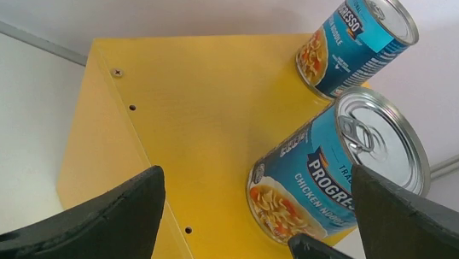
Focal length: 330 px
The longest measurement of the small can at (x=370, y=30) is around 13 centimeters.
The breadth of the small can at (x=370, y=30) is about 8 centimeters.
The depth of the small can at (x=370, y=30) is 32 centimeters.
